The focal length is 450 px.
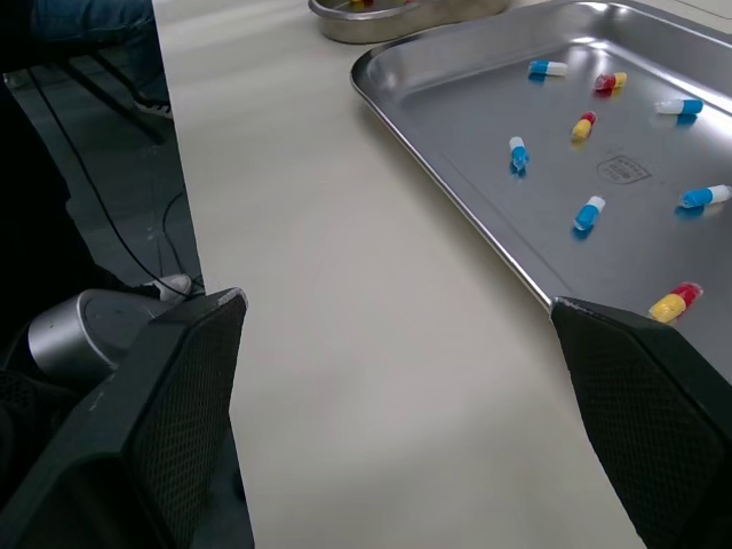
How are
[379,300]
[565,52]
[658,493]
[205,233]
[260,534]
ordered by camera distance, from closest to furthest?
[658,493]
[260,534]
[379,300]
[205,233]
[565,52]

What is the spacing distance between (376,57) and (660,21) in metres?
0.184

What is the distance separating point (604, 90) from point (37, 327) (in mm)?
427

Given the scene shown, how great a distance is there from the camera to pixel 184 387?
0.223 feet

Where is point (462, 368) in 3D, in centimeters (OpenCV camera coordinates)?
(3.4, 3.3, 16.1)

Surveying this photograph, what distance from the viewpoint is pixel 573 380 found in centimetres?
9.4

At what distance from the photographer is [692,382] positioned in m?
0.063

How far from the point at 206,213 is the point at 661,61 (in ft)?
0.977

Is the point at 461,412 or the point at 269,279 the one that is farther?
the point at 269,279

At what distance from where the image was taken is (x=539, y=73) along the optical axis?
11.61 inches

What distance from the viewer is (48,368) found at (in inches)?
12.38

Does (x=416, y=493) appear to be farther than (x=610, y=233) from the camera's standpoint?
No

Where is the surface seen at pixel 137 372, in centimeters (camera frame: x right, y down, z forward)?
(-3.3, 1.4, 6.4)

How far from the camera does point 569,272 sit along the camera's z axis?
0.606 ft

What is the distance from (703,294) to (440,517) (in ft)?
0.438

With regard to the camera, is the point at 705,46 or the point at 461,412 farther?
the point at 705,46

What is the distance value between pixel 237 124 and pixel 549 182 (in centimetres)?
19.8

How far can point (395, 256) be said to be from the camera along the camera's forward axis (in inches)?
7.90

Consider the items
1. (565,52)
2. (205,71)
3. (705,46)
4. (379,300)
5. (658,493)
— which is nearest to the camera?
(658,493)

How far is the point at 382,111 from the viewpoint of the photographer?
244 mm

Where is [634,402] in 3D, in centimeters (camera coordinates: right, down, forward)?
(4.4, 2.1, 7.2)

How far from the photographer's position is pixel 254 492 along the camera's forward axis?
0.138 meters

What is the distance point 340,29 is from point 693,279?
310mm
